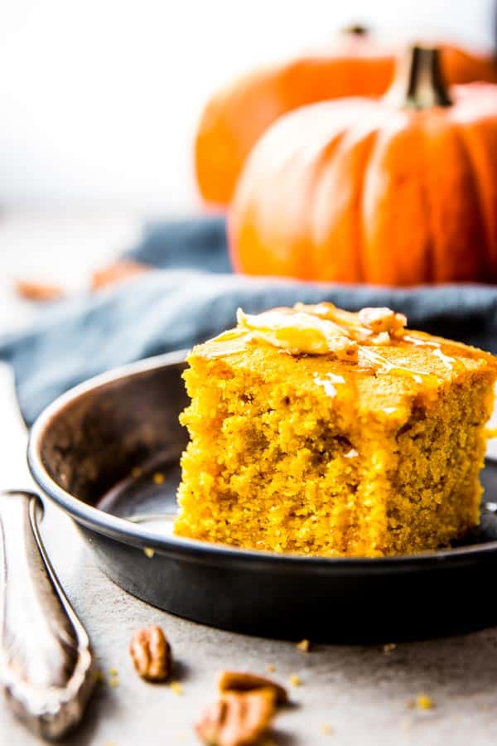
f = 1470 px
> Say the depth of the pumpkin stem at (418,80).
0.557 meters
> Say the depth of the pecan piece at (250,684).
0.359 meters
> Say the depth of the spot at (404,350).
0.409 meters
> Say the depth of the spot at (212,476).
0.408 meters
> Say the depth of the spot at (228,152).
0.703 meters
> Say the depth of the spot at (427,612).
0.368 meters
